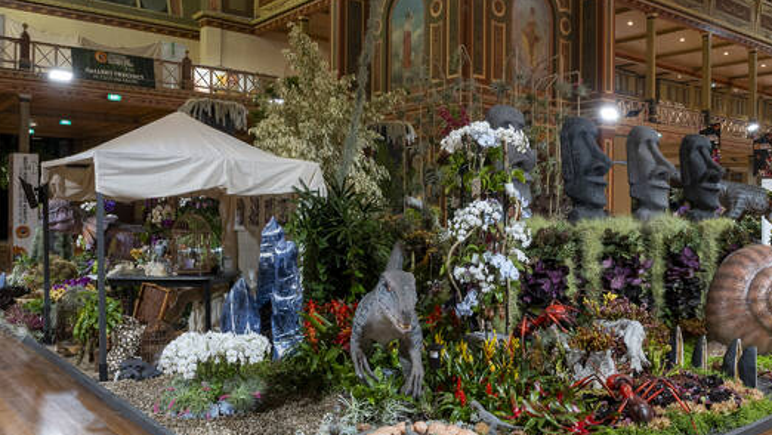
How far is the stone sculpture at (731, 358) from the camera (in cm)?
470.7
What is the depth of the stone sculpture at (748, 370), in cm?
452.3
